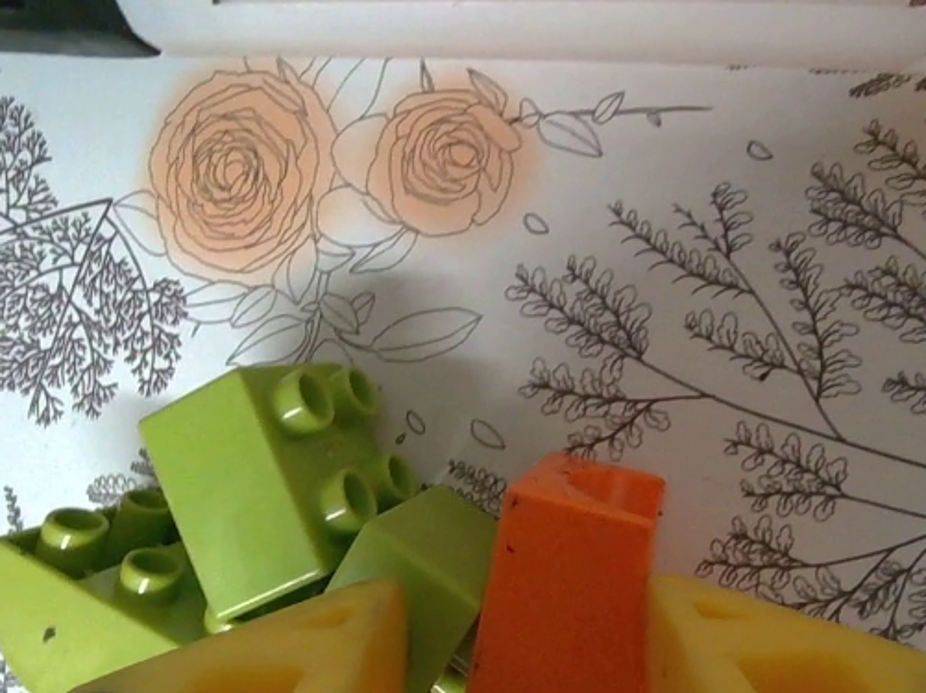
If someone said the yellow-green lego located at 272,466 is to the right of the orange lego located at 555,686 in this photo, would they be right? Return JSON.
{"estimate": "no"}
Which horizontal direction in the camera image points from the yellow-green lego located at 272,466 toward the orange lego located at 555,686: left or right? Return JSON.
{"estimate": "right"}
